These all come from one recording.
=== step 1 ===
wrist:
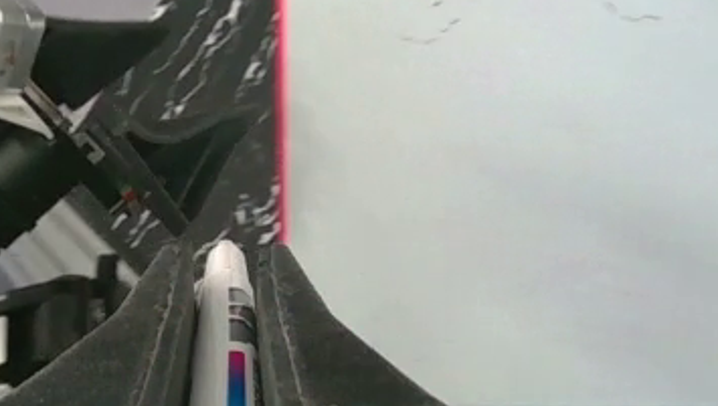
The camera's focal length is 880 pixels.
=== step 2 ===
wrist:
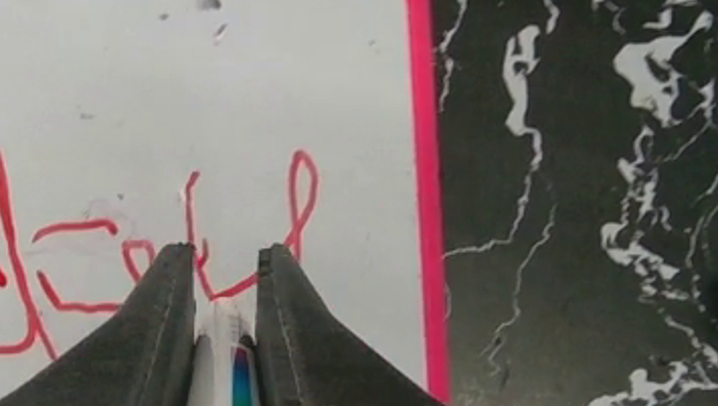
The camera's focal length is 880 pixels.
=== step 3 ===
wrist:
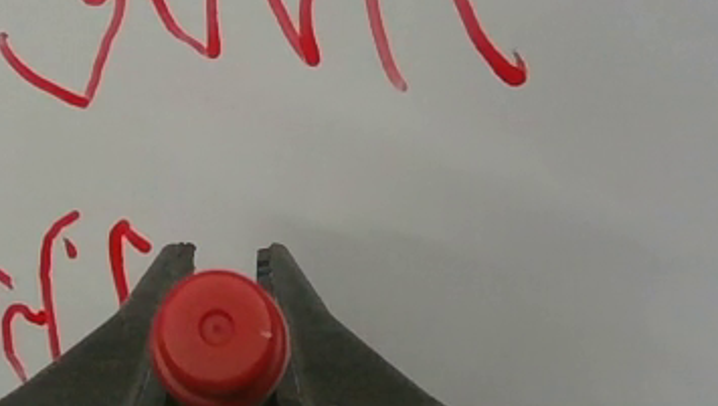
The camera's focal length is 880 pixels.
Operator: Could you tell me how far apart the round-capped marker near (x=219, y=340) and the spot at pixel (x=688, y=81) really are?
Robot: approx. 0.103 m
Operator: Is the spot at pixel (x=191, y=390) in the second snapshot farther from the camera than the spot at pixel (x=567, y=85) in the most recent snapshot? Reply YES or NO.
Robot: NO
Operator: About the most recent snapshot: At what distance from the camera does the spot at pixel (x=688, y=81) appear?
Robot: approx. 0.161 m
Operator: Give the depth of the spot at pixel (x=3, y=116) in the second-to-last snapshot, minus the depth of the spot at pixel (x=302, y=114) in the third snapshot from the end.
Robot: -0.341 m
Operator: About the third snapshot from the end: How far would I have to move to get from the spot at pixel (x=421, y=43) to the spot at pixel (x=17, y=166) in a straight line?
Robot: approx. 0.220 m
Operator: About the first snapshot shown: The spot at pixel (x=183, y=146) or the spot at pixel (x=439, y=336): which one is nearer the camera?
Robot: the spot at pixel (x=183, y=146)
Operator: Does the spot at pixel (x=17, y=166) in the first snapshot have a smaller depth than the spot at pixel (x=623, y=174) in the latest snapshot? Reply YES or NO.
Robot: NO
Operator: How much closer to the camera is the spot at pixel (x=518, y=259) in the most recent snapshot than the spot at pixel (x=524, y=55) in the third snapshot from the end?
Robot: 0.262 m
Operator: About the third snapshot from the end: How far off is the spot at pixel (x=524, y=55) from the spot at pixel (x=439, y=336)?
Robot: approx. 0.169 m
